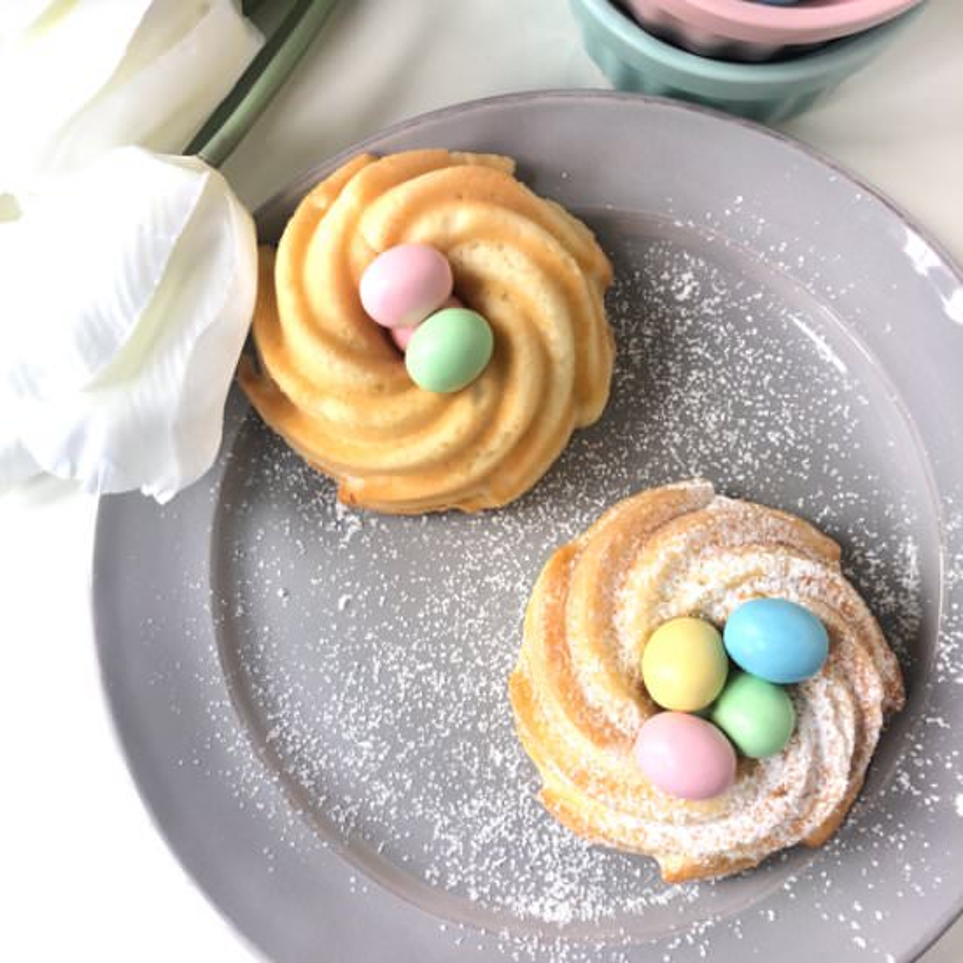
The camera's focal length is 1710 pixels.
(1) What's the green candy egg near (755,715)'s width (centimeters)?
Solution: The green candy egg near (755,715) is approximately 2.1 centimeters in width.
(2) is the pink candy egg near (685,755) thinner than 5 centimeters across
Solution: Yes.
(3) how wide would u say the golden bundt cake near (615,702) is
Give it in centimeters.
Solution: Width-wise, the golden bundt cake near (615,702) comes in at 9.1 centimeters.
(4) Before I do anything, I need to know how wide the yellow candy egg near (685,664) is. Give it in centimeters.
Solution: The yellow candy egg near (685,664) measures 2.0 centimeters across.
